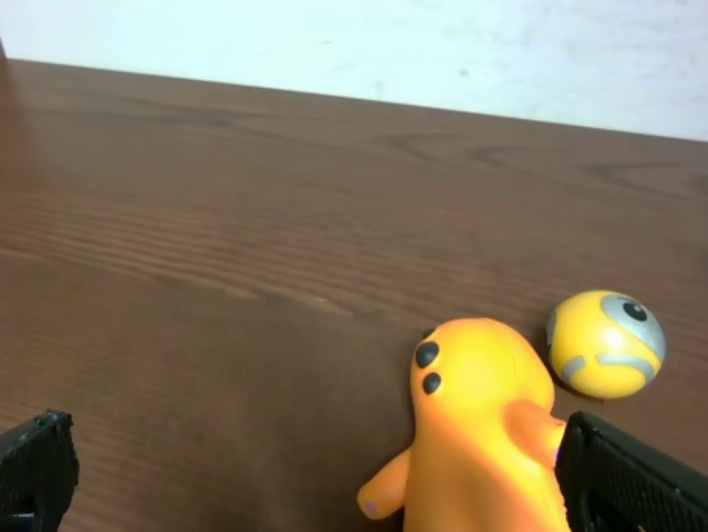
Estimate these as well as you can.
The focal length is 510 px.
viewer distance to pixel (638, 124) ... 58 cm.
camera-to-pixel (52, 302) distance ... 31 cm.
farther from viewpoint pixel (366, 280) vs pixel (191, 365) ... Pixel (366, 280).
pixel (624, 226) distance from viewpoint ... 44 cm.
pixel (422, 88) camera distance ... 58 cm.
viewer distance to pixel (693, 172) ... 52 cm.
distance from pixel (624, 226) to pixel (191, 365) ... 36 cm.
